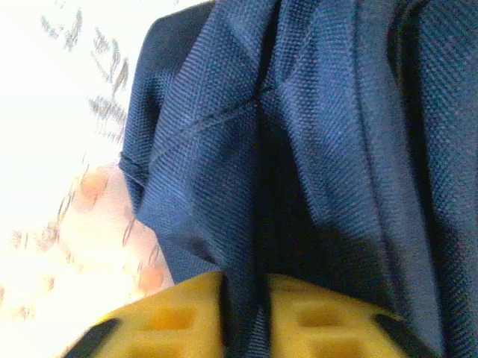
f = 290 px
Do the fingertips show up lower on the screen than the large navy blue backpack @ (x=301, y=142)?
Yes.
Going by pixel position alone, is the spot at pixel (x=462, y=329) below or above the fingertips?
Below.
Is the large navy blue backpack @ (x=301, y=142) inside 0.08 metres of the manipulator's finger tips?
Yes.
